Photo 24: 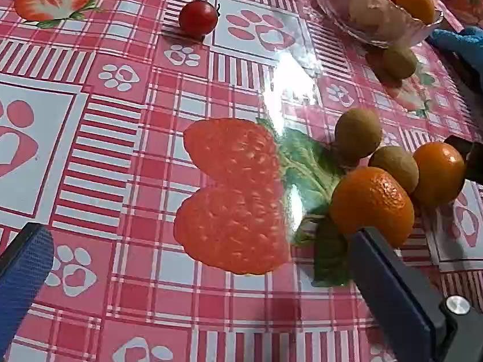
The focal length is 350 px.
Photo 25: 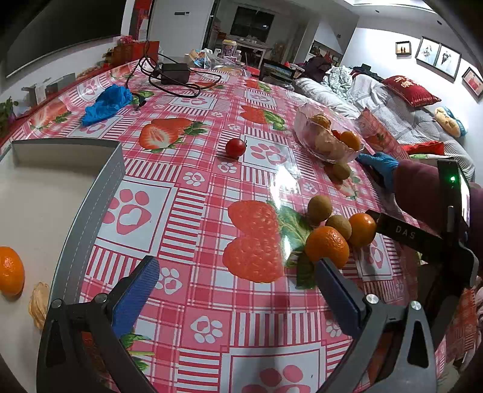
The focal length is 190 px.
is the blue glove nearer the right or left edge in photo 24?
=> right
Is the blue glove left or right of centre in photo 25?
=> right
